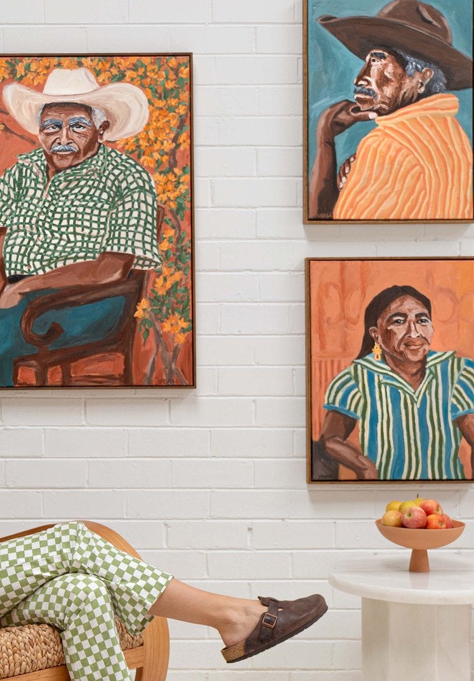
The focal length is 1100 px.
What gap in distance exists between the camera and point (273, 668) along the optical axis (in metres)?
3.46

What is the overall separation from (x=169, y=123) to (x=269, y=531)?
52.1 inches

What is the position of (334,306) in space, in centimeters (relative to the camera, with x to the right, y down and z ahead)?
(30, -10, 349)

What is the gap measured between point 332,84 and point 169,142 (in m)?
0.54

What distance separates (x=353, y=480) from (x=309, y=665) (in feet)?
2.01

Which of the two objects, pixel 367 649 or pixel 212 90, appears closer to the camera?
pixel 367 649

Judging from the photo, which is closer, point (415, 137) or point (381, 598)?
point (381, 598)

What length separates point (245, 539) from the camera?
3.47 metres

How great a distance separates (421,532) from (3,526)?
134 cm

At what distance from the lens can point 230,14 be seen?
3.54 m

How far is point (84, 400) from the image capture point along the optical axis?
3.46 m

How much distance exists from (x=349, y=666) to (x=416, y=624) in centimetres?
69

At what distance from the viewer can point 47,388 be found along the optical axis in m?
3.41

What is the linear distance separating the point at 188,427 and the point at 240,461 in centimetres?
20

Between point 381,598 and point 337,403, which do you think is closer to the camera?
point 381,598

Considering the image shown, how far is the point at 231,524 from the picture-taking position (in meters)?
3.47

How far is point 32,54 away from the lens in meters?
3.49

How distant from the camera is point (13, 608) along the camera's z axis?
2646mm

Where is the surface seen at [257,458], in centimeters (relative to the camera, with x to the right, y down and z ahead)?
(7, 38, 348)

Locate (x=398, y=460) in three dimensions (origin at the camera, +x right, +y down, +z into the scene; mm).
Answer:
(505, 377, 3466)

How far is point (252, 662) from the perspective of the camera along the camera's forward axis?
345 cm
